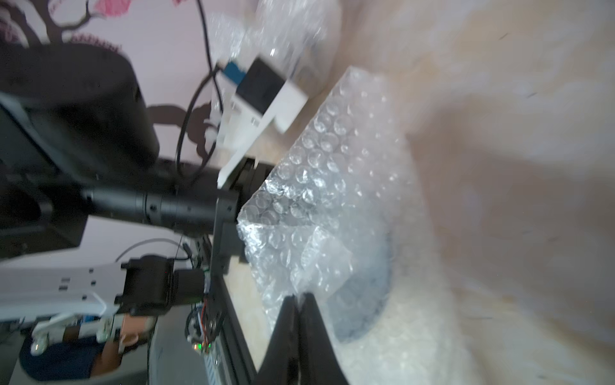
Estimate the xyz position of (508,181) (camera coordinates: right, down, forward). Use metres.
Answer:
(0.126, -0.003, 0.131)

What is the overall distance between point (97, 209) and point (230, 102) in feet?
0.43

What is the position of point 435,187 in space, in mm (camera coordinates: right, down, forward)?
(101, 0, 161)

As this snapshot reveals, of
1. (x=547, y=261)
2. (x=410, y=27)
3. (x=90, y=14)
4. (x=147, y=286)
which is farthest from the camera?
(x=90, y=14)

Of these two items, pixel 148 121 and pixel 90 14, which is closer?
pixel 148 121

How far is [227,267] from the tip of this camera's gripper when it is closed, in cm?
10.4

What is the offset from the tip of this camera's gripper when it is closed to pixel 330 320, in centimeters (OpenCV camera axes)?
(1.5, 1.7, 2.2)

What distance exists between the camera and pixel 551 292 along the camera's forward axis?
0.363 feet

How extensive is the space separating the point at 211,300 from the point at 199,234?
11.46 inches

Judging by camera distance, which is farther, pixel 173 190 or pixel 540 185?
pixel 173 190

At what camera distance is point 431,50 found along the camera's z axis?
185mm

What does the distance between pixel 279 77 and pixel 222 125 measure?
63 millimetres

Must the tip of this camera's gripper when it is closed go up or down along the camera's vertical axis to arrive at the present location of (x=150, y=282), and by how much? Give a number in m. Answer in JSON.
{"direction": "down", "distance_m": 0.097}

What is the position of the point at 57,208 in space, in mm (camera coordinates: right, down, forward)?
(-172, 14, 152)

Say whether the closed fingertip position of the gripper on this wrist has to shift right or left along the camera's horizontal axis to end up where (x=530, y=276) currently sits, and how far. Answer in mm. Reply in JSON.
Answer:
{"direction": "right", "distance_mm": 124}

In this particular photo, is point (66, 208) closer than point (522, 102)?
No

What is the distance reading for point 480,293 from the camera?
131mm

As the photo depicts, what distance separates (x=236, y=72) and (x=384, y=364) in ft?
0.74

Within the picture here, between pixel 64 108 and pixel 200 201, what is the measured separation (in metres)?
0.09

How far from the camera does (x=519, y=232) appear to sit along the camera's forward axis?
12.3 cm

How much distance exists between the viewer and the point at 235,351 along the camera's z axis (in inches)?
13.08

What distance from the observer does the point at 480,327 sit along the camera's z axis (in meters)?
0.13

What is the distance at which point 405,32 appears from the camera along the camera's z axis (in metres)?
0.21

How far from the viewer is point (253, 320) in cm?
31.6

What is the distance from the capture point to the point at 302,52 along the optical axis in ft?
0.76

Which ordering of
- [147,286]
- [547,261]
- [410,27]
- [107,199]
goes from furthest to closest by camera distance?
[147,286], [410,27], [107,199], [547,261]

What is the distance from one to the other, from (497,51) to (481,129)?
0.172ft
